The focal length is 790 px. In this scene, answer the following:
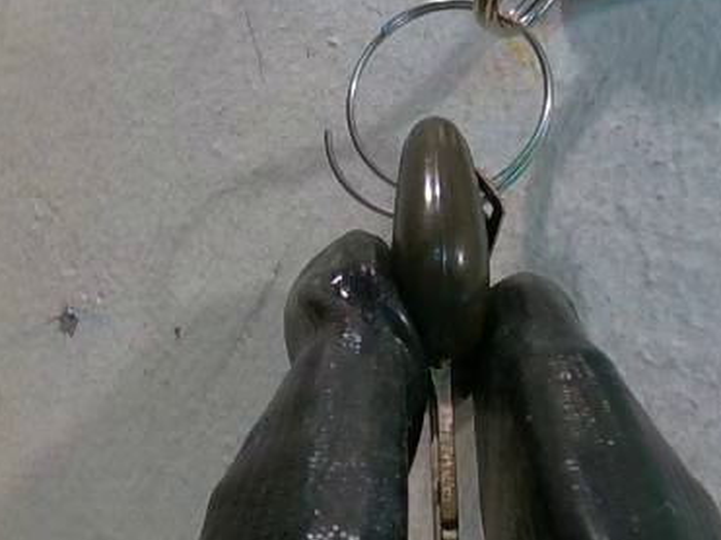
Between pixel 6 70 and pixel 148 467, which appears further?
pixel 6 70

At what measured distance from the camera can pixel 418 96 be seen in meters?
0.131

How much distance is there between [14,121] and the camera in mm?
216

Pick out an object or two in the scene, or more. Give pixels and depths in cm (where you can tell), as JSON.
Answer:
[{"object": "key", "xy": [440, 234], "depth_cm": 10.0}, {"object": "ring", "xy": [444, 98]}]

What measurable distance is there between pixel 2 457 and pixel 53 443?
0.077 feet

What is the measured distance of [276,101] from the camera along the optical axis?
0.505ft

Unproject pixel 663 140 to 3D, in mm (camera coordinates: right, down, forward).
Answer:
(41, -18, 108)

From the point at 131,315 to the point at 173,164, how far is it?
35 mm

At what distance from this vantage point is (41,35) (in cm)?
21.2

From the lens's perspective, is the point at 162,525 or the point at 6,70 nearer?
the point at 162,525

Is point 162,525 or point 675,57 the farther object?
point 162,525

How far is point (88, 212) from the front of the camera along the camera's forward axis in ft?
0.623

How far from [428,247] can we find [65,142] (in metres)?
0.134

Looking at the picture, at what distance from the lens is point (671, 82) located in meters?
0.108

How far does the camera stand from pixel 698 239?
0.340 feet

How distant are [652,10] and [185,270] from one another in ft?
0.335

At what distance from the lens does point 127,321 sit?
0.176 metres

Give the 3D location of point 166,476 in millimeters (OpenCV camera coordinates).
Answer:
(-40, 43, 163)
